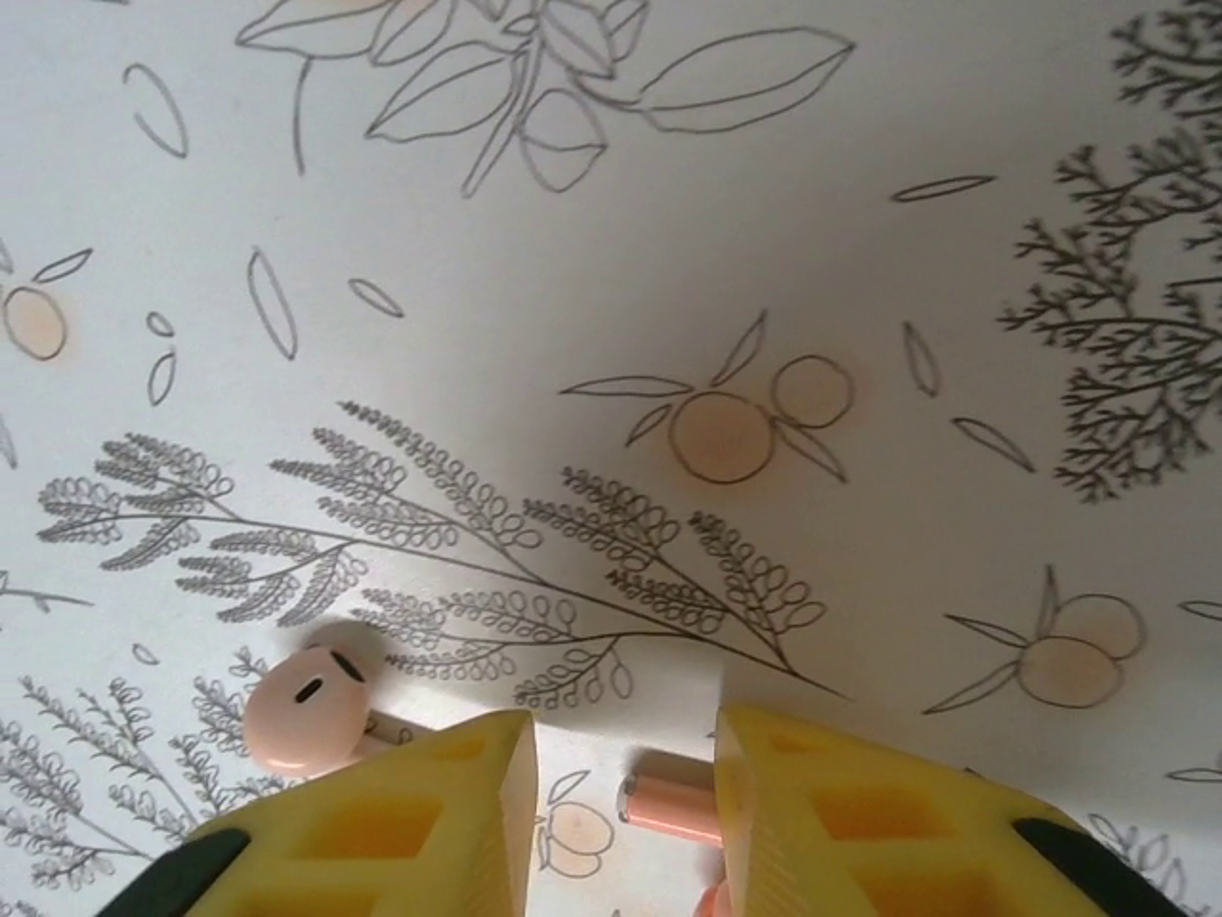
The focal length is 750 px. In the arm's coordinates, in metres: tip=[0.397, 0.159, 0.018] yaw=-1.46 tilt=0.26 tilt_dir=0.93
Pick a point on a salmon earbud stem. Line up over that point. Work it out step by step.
Salmon earbud stem: pixel (669, 799)
Where the gripper would land: (631, 723)
Error right in the image ~ 0.005 m
Error up in the image ~ -0.010 m
Image right, in the arm's axes = (cos(yaw), sin(yaw)) = (cos(-1.46), sin(-1.46)) = (0.111, -0.994)
Image up, in the arm's axes = (-sin(yaw), cos(yaw)) = (0.994, 0.111)
Move = error right * image right + error up * image up = 0.005 * (0.111, -0.994) + (-0.010) * (0.994, 0.111) = (-0.009, -0.006) m
Goal = tip + move = (0.397, 0.159) + (-0.009, -0.006) = (0.388, 0.153) m
Length of the move = sqrt((-0.009)**2 + (-0.006)**2) = 0.011 m
Lined up before moving (within 0.02 m)? 0.011 < 0.02, so yes
